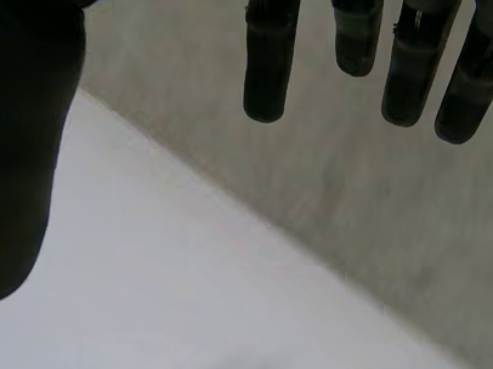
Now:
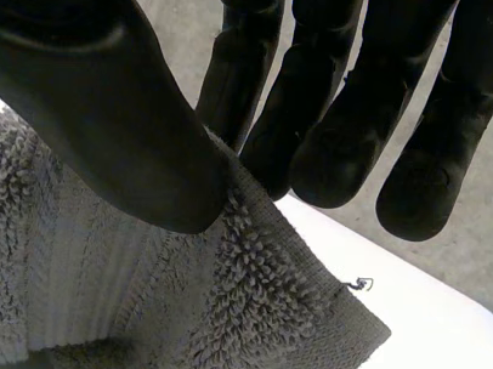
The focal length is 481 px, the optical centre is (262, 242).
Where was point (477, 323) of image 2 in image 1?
out of view
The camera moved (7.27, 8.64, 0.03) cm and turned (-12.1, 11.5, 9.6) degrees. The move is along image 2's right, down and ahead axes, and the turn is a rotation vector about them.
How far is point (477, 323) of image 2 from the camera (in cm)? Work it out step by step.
In image 1: out of view, so can't triangulate
Depth by eye ≈ 62.8 cm
